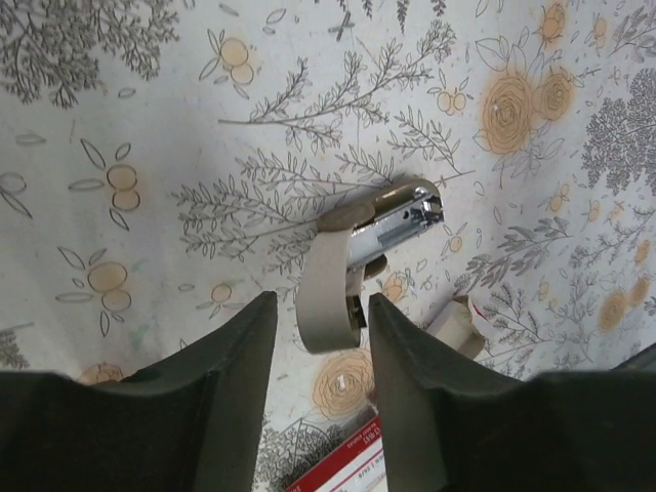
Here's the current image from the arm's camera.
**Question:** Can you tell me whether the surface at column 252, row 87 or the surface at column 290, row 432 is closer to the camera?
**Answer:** the surface at column 252, row 87

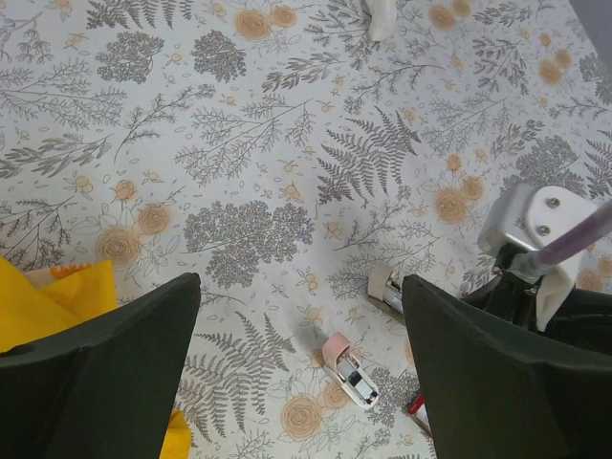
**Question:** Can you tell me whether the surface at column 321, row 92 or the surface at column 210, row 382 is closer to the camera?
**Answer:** the surface at column 210, row 382

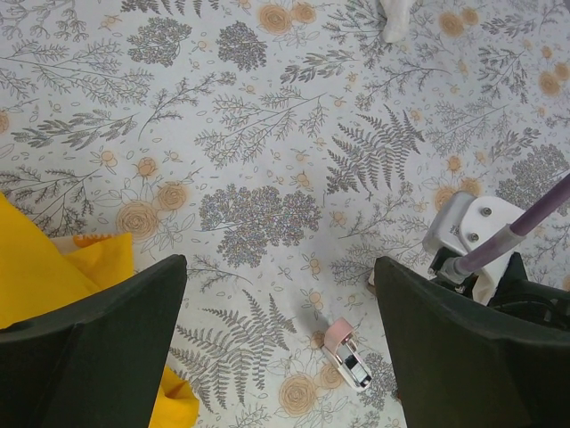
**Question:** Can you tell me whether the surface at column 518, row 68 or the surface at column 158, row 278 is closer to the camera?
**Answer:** the surface at column 158, row 278

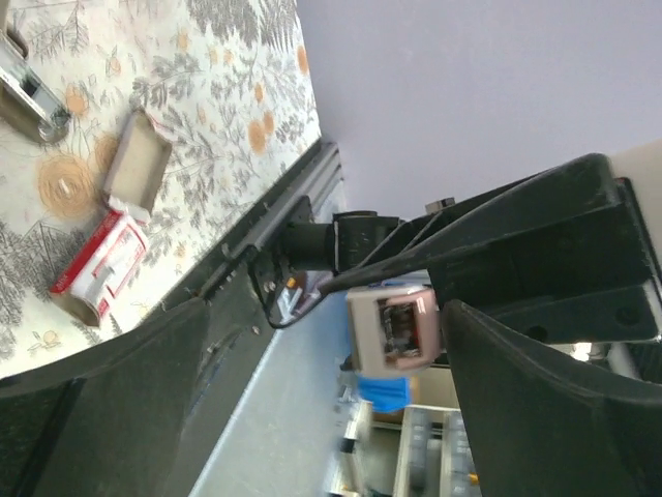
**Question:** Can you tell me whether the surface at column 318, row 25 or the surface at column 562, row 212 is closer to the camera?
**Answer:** the surface at column 562, row 212

